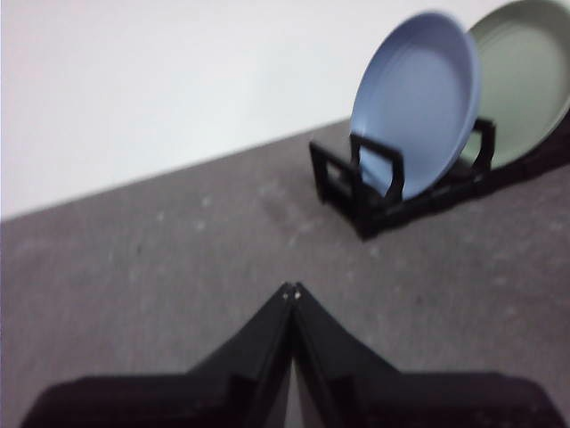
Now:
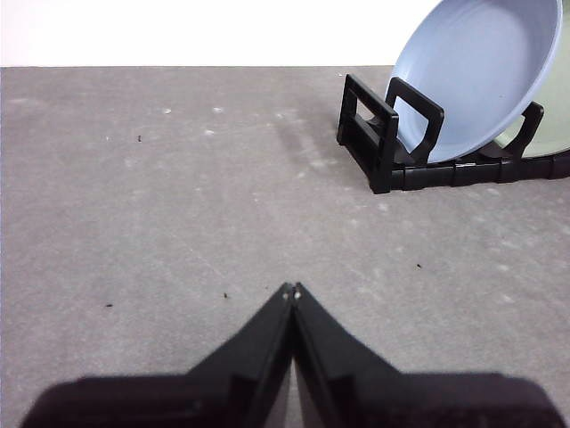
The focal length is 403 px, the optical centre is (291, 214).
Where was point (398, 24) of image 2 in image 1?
[351, 80]
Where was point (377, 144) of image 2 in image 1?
[351, 197]
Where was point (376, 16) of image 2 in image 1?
[329, 80]
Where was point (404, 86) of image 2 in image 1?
[362, 139]
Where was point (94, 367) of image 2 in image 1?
out of view
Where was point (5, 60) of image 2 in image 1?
[9, 211]
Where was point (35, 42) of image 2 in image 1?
[32, 188]
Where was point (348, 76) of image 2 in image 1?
[311, 143]
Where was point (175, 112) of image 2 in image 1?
[168, 216]
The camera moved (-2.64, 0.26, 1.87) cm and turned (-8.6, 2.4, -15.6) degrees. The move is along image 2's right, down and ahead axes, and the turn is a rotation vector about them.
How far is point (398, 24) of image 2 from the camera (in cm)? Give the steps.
Match in image 1: (351, 80)
Lens distortion: small
With the camera's turn undone = (351, 80) rotated by (8.6, -2.4, 15.6) degrees = (381, 31)
Parallax in x = 381 - 398 = -17 px
Pixels from centre = 381 - 291 = 90 px
Depth = (focal length · move right - pixels from centre · move ahead) / parallax = (403 · (-2.64) - 90 · 1.87) / (-17) = (-1063.92 - 168.3) / (-17) = -1232.22 / (-17) = 72.5 cm
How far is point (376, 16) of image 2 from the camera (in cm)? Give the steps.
Match in image 1: (329, 80)
Lens distortion: small
With the camera's turn undone = (329, 80) rotated by (8.6, -2.4, 15.6) degrees = (359, 25)
Parallax in x = 359 - 376 = -17 px
Pixels from centre = 359 - 291 = 68 px
Depth = (focal length · move right - pixels from centre · move ahead) / parallax = (403 · (-2.64) - 68 · 1.87) / (-17) = (-1063.92 - 127.16) / (-17) = -1191.08 / (-17) = 70.1 cm
